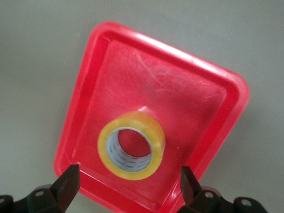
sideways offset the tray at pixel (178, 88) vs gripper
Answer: Right 7.1 centimetres
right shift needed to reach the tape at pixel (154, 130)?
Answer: Yes
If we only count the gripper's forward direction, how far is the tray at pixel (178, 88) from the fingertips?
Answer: 13.6 centimetres
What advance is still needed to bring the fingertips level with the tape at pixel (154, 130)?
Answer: 10.7 centimetres
